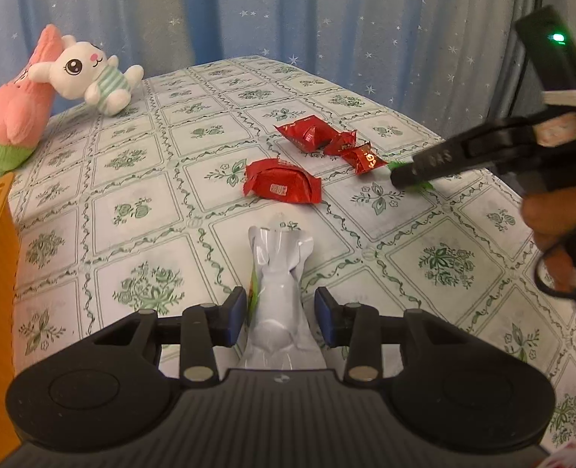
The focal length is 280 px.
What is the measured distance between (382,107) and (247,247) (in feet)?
1.000

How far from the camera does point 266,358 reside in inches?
4.52

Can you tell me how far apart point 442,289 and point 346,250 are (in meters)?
0.077

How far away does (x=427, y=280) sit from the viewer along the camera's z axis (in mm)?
181

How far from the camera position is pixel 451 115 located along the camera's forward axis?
922 mm

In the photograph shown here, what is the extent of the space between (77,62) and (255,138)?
315 millimetres

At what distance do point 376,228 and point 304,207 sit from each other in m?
0.060

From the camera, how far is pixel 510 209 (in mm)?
231

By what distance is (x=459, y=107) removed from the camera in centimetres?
88.4

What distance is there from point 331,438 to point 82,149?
41.2cm

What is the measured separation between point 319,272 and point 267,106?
263 mm

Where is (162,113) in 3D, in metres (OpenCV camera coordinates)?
(-0.180, -0.173, 0.351)

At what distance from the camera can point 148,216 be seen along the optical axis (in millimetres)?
216

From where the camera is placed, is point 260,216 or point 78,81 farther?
point 78,81

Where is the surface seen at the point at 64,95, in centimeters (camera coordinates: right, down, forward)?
(-33.7, -20.6, 28.5)

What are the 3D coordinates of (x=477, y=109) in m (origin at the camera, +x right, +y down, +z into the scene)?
(0.753, -0.483, 0.849)

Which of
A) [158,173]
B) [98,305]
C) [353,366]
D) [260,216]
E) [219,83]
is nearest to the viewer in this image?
[353,366]

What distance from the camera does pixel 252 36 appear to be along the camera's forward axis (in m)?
0.588

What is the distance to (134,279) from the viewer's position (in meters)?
0.176

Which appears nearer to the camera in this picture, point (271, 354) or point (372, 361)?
point (372, 361)

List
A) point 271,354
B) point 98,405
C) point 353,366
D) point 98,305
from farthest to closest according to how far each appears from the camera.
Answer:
point 98,305 → point 271,354 → point 353,366 → point 98,405

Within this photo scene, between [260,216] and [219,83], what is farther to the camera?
[219,83]

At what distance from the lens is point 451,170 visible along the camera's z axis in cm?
14.5
